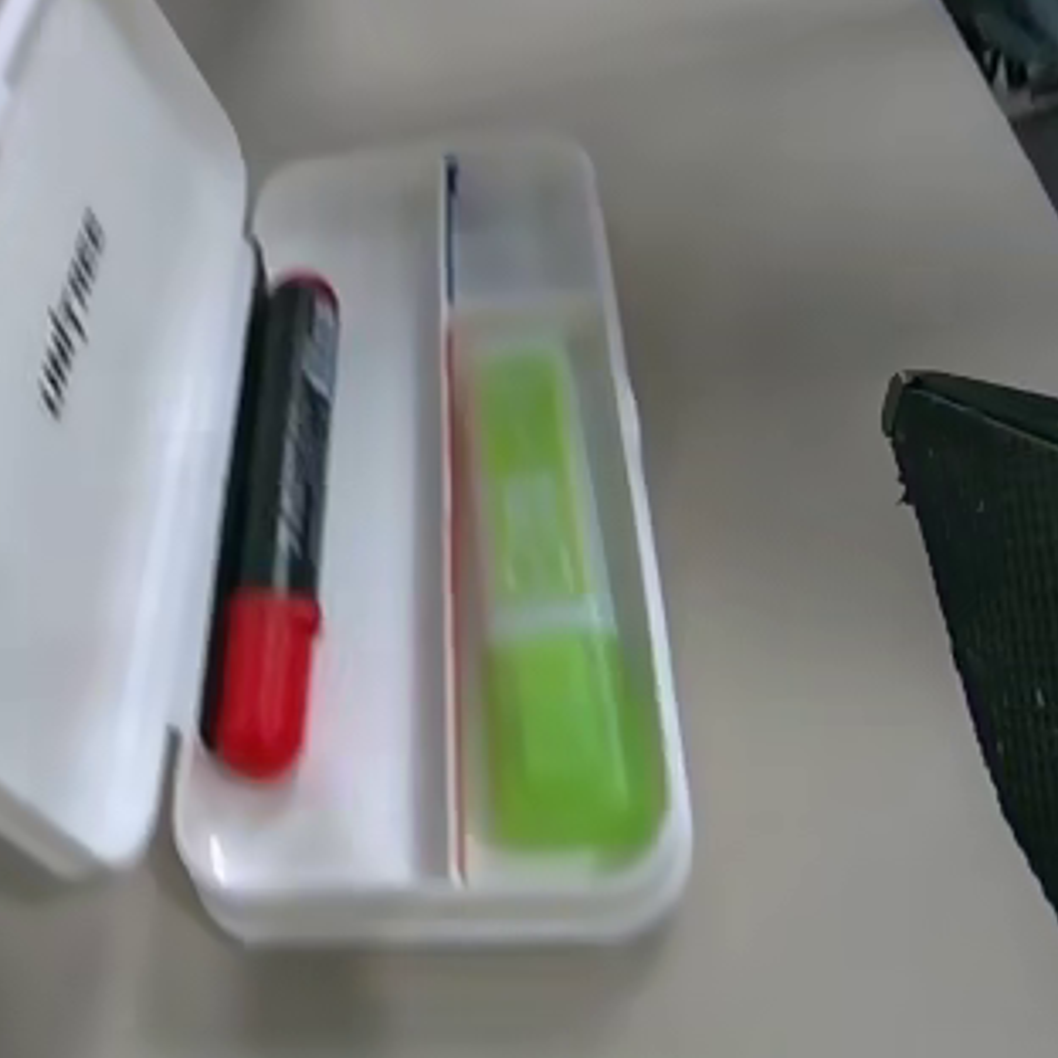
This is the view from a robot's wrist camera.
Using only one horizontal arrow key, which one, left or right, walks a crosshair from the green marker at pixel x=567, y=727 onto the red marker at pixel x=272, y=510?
left
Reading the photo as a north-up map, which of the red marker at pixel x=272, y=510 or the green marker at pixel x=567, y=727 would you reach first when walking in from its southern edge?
the green marker
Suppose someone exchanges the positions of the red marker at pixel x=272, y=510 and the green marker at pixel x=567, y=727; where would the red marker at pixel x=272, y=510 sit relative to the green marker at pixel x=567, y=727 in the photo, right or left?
right
